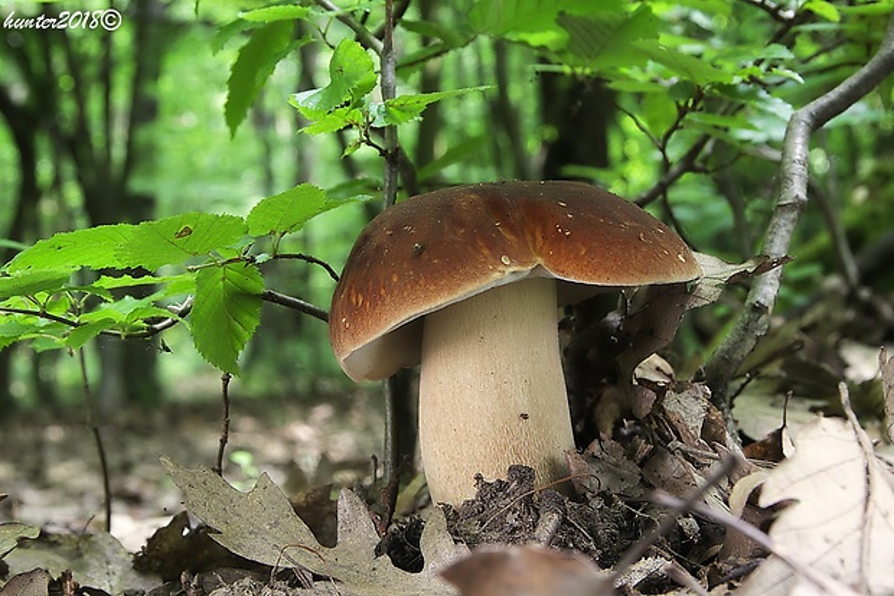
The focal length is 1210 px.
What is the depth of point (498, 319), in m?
0.435
